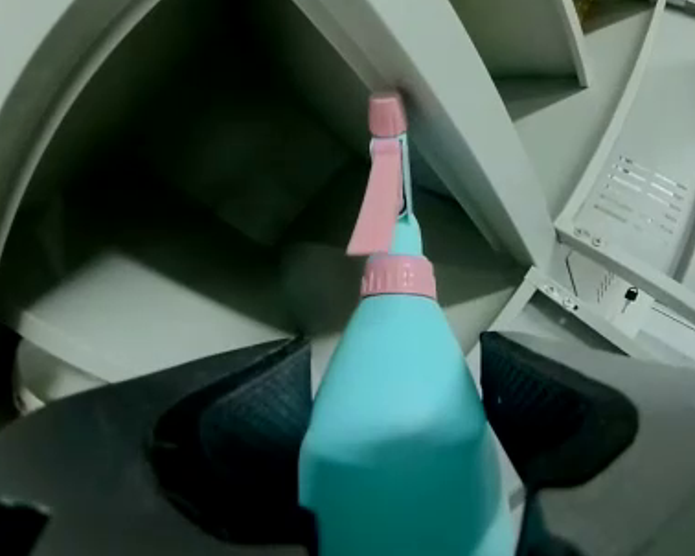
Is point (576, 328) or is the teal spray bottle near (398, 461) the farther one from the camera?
point (576, 328)
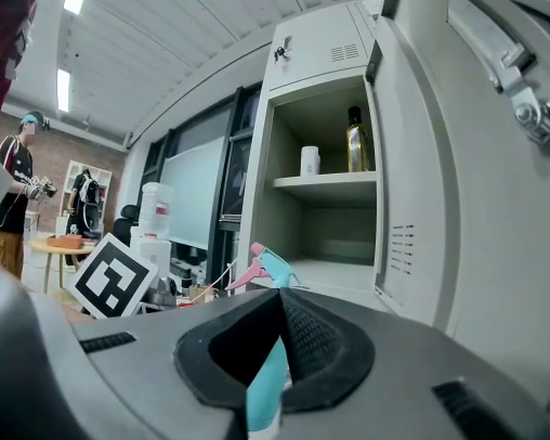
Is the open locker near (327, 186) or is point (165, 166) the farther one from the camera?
point (165, 166)
